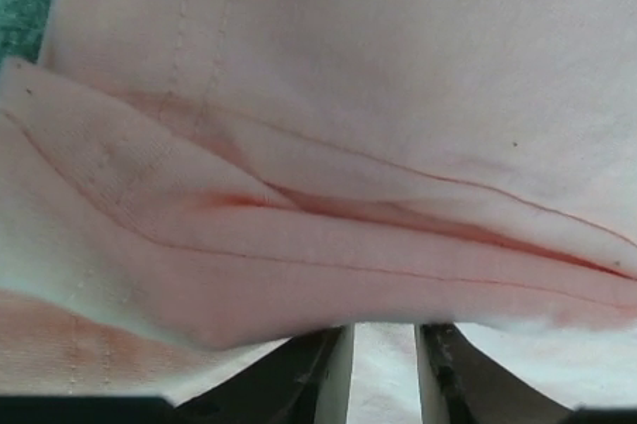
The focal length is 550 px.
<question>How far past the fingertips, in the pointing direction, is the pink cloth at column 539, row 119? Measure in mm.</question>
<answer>about 14mm</answer>
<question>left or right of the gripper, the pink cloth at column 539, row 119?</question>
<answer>right</answer>
